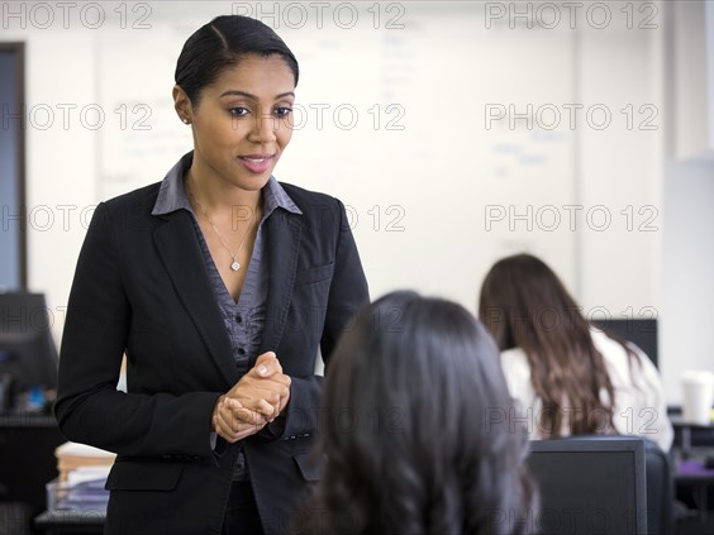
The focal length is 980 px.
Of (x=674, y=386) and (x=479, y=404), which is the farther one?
(x=674, y=386)

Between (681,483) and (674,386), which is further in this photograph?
(674,386)

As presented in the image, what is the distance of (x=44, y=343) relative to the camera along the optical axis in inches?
161

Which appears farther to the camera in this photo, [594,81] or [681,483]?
[594,81]

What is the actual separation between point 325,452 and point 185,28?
3.72m

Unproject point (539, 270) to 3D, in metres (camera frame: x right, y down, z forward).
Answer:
(0.52, 0.01, 2.78)

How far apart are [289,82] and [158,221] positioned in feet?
1.01

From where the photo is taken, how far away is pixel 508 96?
14.3 feet

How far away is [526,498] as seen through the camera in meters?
1.04

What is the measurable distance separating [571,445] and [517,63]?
3287mm

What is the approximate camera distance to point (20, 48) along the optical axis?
15.1 ft

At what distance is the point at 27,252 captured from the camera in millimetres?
4646

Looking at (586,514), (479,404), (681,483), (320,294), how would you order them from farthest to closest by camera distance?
(681,483) → (320,294) → (586,514) → (479,404)

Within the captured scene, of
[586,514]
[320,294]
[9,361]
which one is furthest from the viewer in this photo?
[9,361]

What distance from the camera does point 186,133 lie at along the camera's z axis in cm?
451

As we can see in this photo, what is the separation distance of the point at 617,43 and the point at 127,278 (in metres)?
3.33

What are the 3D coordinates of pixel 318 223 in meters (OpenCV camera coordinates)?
(-0.06, -0.07, 1.65)

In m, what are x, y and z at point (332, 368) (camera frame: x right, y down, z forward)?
(-0.03, 0.10, 1.01)

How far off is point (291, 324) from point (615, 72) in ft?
10.4

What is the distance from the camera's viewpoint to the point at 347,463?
98 cm

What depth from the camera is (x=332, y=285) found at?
164 centimetres

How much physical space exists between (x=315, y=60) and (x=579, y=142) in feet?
4.02

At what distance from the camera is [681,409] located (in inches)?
163
